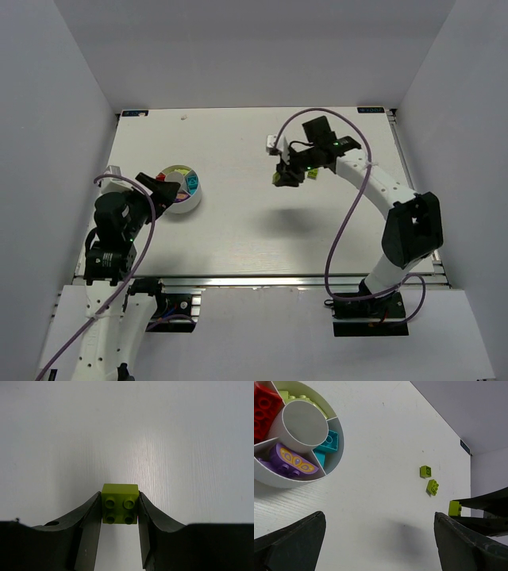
- the round white dish near (278, 482) lateral displacement (meters; positive means right): -0.147
- end effector to the round white dish near (278, 482) axial (meters): 0.106
